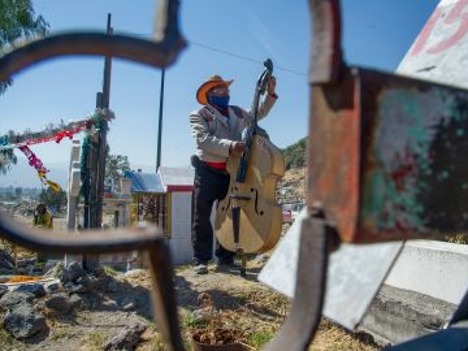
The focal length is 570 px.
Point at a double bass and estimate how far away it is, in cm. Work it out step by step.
Location: (252, 189)
Edges: (245, 251), (268, 59)
Size in pixels = sqrt((268 - 245)^2 + (251 - 59)^2) = 193 px
Actual size: about 157.1 cm
Distance from the camera = focal length * actual size / size in pixels = 570 * 157.1 / 193 = 464.0 cm
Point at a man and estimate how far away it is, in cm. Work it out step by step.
Location: (213, 159)
Edges: (198, 273), (229, 81)
Size in pixels = sqrt((229 - 198)^2 + (273 - 81)^2) = 194 px
Actual size: about 165.8 cm
Distance from the camera = focal length * actual size / size in pixels = 570 * 165.8 / 194 = 487.1 cm
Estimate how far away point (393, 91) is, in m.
1.702
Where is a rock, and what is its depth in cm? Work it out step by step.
Location: (25, 321)
Edges: (4, 320), (46, 323)
Size in pixels = sqrt((46 - 4)^2 + (323 - 320)^2) = 42 px
Actual size: about 27.8 cm
Distance from the camera = focal length * actual size / size in pixels = 570 * 27.8 / 42 = 377.3 cm
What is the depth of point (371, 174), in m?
1.683
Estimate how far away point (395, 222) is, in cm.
170.6
